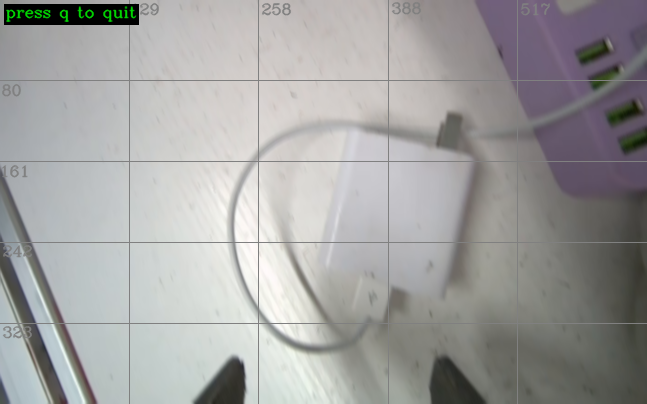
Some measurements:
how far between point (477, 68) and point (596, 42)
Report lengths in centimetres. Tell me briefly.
Roughly 4.3 centimetres.
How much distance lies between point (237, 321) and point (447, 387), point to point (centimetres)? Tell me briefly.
Approximately 10.1 centimetres.
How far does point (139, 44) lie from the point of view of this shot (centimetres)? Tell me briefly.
Somewhere near 16.6 centimetres.
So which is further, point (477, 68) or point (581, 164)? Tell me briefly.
Probably point (477, 68).
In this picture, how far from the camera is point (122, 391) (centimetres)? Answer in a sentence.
It's roughly 15.9 centimetres from the lens.
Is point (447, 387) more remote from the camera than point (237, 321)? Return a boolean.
False
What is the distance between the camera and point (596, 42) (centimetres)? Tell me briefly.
Close to 10.1 centimetres.
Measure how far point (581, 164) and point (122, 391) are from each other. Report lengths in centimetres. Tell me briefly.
22.4 centimetres or so.
